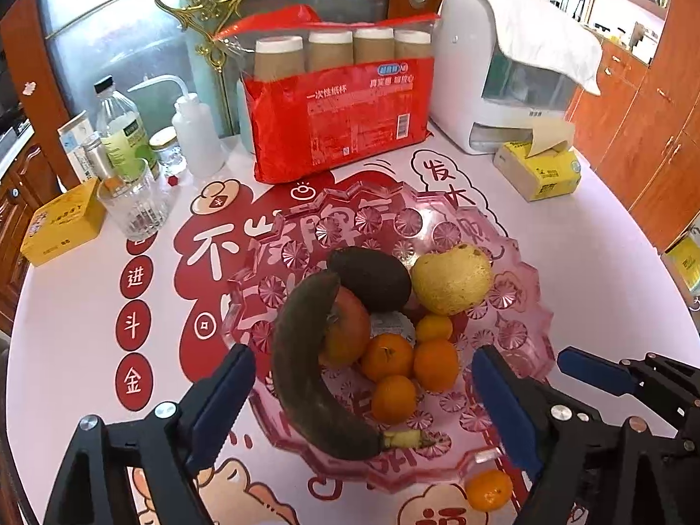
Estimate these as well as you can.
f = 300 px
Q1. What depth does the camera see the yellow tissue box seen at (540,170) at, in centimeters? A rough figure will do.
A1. Around 38 cm.

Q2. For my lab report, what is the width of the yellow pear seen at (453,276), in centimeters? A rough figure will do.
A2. Around 7 cm, I'd say.

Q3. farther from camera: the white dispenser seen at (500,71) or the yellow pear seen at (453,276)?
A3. Looks like the white dispenser.

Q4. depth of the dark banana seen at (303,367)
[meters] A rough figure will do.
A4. I'd estimate 0.18 m.

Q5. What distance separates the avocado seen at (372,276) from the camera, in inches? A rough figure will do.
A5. 10 in or so.

